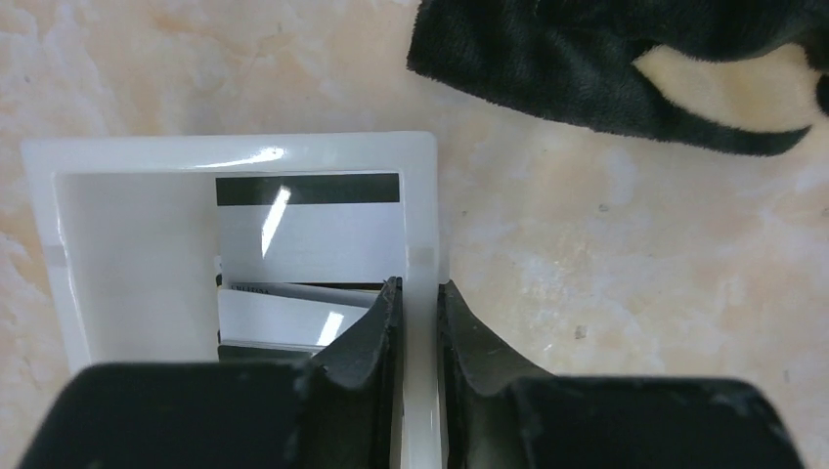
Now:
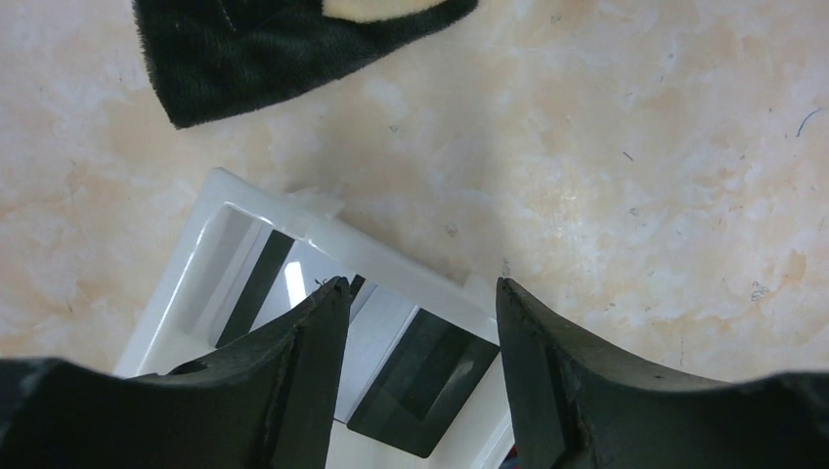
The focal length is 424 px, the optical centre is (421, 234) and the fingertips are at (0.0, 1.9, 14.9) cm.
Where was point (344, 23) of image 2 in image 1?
[647, 87]
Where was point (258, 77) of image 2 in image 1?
[528, 79]
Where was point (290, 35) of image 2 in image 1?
[588, 60]
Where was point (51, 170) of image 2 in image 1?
[253, 20]
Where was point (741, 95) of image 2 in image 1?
out of view
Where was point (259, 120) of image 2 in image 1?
[485, 113]
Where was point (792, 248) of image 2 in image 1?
out of view
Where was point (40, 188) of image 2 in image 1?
[231, 30]
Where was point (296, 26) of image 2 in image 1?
[600, 55]
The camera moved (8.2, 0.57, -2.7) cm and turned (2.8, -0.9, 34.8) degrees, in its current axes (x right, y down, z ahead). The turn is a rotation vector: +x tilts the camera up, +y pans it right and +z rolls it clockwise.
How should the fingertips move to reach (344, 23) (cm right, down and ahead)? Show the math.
Match in image 1: (647, 87)
Lens distortion: small
With the camera's turn undone = (647, 87) rotated by (-2.8, 0.9, -34.8) degrees = (533, 6)
Disparity in x = 533 − 344 = 189 px
Pixels from centre = 533 − 421 = 112 px
Depth = (focal length × move right − pixels from centre × move ahead) ÷ disparity = (424 × 8.2 − 112 × (-2.7)) ÷ 189 = (3476.8 − (-302.4)) ÷ 189 = 3779.2 ÷ 189 = 20.0 cm
Right of the camera = (x − centre x) × depth ÷ focal length = (344 − 421) × 20.0 ÷ 424 = -3.6 cm
Down from the camera = (y − centre y) × depth ÷ focal length = (23 − 234) × 20.0 ÷ 424 = -10.0 cm
From the fingertips = (right, down, depth) − fingertips = (-3.6, -10.0, 20.0) − (0.0, 1.9, 14.9) = (-3.6, -11.9, 5.1) cm
Is that point where the fingertips would close? no
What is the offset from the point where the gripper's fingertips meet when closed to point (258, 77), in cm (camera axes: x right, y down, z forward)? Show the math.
Match in image 1: (528, 79)
Lens distortion: small
With the camera's turn undone = (528, 79) rotated by (-2.8, 0.9, -34.8) degrees = (433, 66)
Disparity in x = 433 − 258 = 175 px
Pixels from centre = 433 − 421 = 12 px
Depth = (focal length × move right − pixels from centre × move ahead) ÷ disparity = (424 × 8.2 − 12 × (-2.7)) ÷ 175 = (3476.8 − (-32.4)) ÷ 175 = 3509.2 ÷ 175 = 20.1 cm
Right of the camera = (x − centre x) × depth ÷ focal length = (258 − 421) × 20.1 ÷ 424 = -7.7 cm
Down from the camera = (y − centre y) × depth ÷ focal length = (77 − 234) × 20.1 ÷ 424 = -7.4 cm
From the fingertips = (right, down, depth) − fingertips = (-7.7, -7.4, 20.1) − (0.0, 1.9, 14.9) = (-7.7, -9.3, 5.2) cm
Is that point where the fingertips would close? no
